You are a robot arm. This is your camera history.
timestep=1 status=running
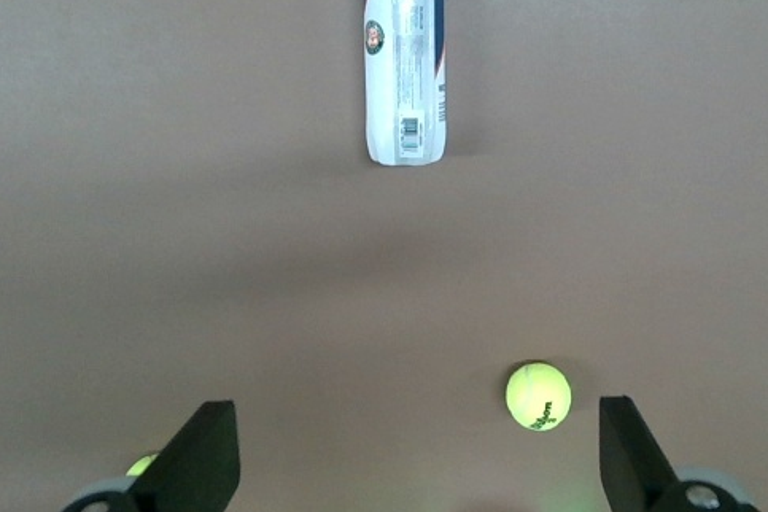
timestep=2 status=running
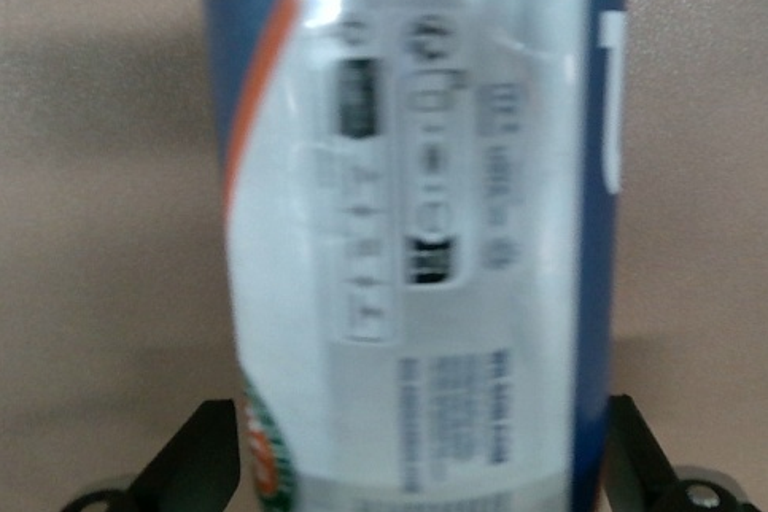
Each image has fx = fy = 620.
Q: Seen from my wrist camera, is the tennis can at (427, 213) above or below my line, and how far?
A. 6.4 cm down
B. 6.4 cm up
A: B
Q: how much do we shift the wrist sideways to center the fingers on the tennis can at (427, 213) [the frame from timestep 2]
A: 0.5 cm right
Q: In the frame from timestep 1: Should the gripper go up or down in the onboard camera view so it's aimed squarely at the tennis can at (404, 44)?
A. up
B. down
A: A
